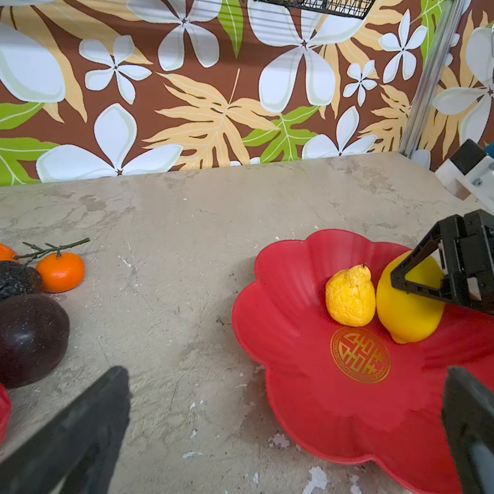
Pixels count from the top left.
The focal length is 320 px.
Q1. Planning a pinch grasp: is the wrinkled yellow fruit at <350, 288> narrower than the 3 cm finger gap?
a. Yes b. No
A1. b

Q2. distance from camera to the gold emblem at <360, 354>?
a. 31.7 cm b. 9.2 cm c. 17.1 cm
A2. a

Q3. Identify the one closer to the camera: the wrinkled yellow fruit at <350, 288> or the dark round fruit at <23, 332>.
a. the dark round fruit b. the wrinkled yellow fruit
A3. a

